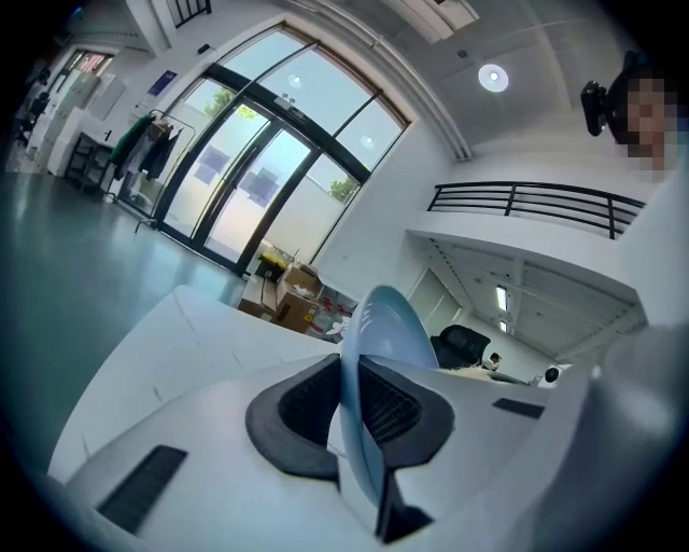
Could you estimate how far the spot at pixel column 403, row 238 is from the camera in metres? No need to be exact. 3.0
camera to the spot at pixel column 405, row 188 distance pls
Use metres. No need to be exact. 2.8
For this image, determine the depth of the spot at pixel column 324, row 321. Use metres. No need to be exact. 2.0
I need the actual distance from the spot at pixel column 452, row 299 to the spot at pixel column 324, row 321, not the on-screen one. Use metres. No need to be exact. 4.4
